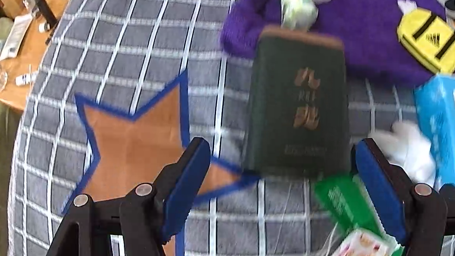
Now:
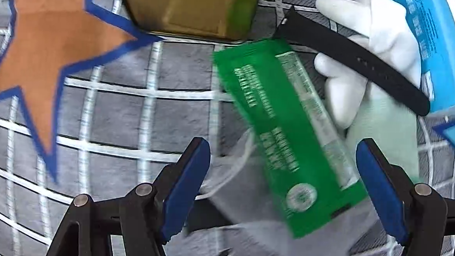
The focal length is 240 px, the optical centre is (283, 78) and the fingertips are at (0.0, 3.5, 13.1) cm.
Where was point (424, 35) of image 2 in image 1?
[440, 150]
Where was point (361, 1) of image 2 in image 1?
[400, 136]
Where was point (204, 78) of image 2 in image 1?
[298, 205]
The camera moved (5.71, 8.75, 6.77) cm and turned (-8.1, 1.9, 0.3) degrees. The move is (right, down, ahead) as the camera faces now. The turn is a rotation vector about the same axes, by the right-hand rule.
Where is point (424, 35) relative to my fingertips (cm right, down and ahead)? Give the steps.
In image 1: (440, 150)
Lens distortion: too large to triangulate
Depth by eye ≈ 17.5 cm
Right of the camera ≈ 12.0 cm
Down from the camera ≈ -3.7 cm
From the fingertips = (right, down, depth) − fingertips = (12.0, -3.7, 17.5) − (0.0, 3.5, 13.1) = (12.0, -7.2, 4.4) cm
Between the fingers? no
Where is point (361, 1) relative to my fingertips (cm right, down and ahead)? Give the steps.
In image 1: (400, 136)
Lens distortion: too large to triangulate
Depth by eye ≈ 17.1 cm
Right of the camera ≈ 6.0 cm
Down from the camera ≈ -5.9 cm
From the fingertips = (right, down, depth) − fingertips = (6.0, -5.9, 17.1) − (0.0, 3.5, 13.1) = (6.0, -9.4, 4.0) cm
Between the fingers? no
